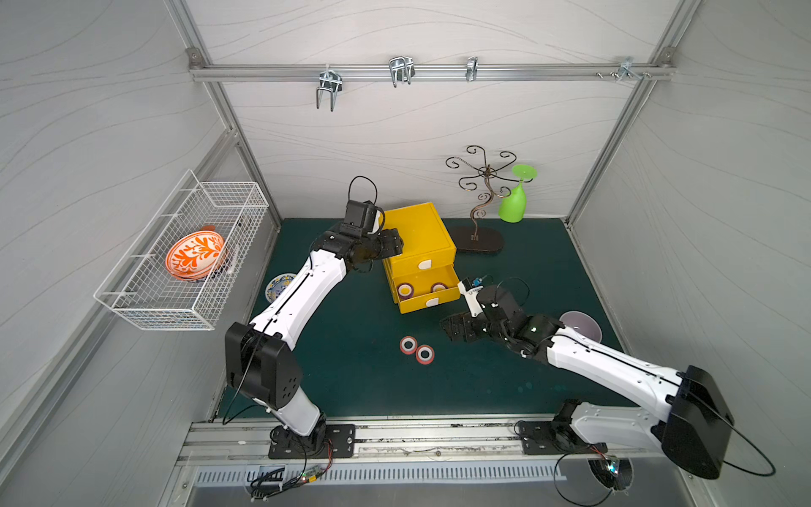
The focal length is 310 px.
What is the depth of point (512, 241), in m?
1.17
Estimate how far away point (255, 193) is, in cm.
78.2
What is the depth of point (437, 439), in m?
0.77
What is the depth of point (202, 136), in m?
0.84
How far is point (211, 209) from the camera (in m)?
0.81
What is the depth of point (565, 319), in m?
0.90
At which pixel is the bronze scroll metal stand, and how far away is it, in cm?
(473, 238), 115.4 cm
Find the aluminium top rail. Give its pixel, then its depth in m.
(662, 73), 0.806 m
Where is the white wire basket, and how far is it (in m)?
(184, 268), 0.657 m
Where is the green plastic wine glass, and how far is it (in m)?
(512, 207), 0.975 m
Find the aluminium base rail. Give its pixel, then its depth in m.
(377, 442), 0.761 m
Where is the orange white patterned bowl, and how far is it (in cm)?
(195, 255), 68.3 cm
